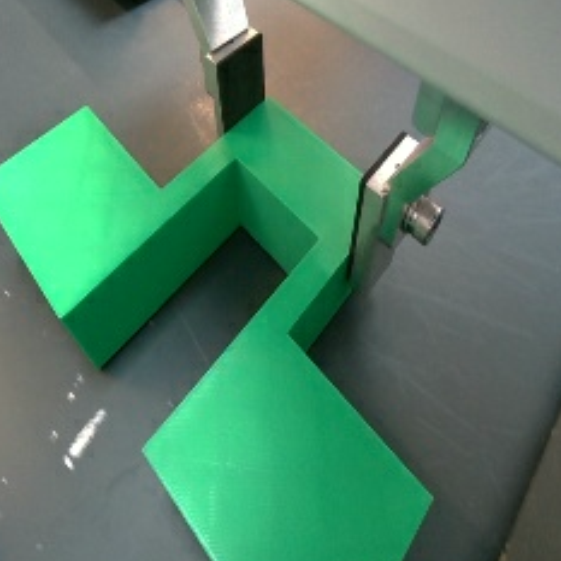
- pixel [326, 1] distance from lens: 7 cm
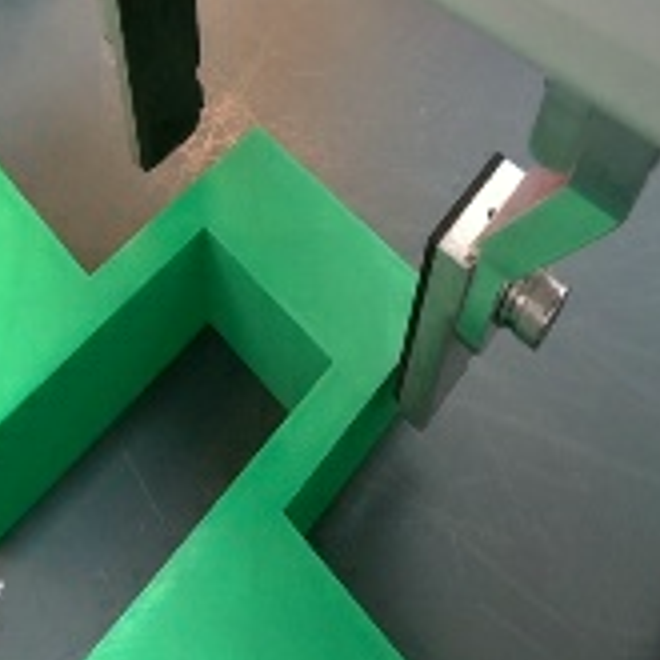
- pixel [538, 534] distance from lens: 16 cm
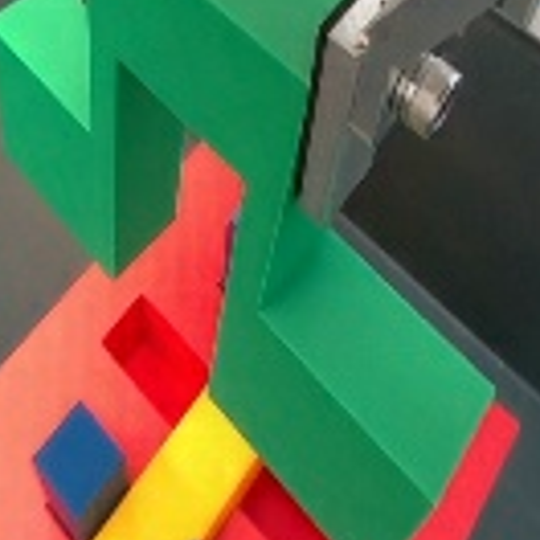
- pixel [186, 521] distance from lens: 30 cm
